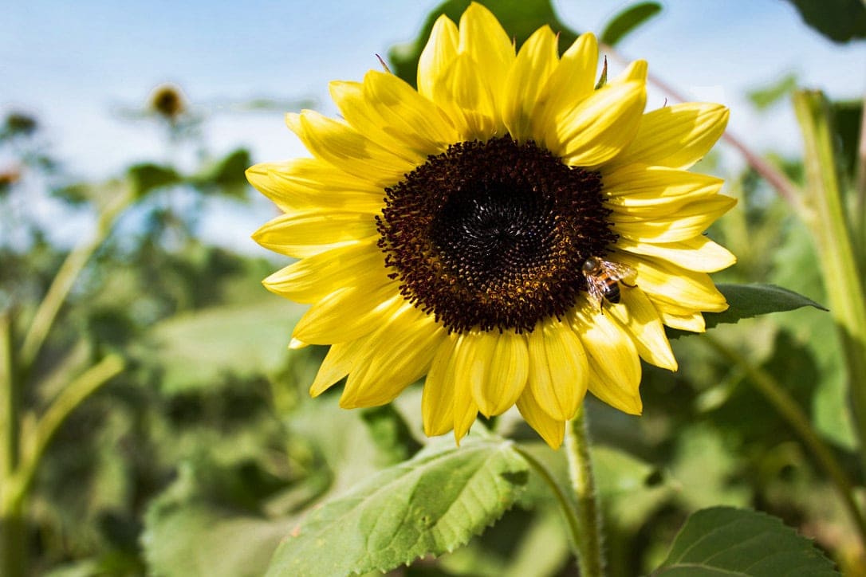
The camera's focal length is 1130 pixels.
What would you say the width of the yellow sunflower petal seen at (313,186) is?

1.2cm

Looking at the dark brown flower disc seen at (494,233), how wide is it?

6.1cm

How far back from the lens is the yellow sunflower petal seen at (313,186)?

28.4cm

